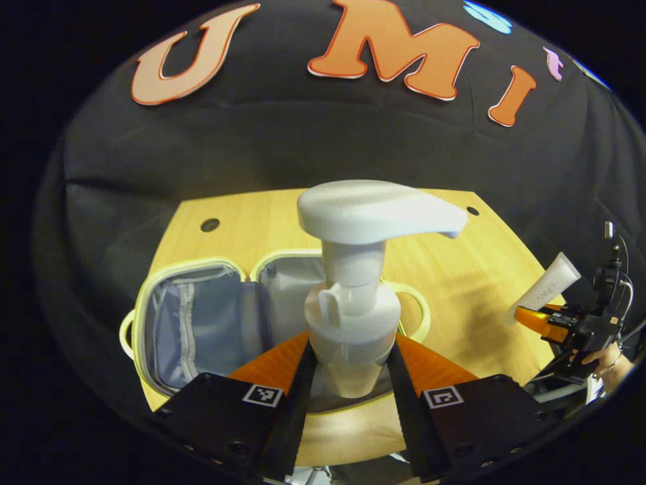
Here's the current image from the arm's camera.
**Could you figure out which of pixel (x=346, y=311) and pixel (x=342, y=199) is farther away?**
pixel (x=346, y=311)

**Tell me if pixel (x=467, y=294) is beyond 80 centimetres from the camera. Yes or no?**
no

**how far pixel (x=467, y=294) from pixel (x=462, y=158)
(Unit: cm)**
51.4 centimetres

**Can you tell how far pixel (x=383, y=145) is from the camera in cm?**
49.4 centimetres

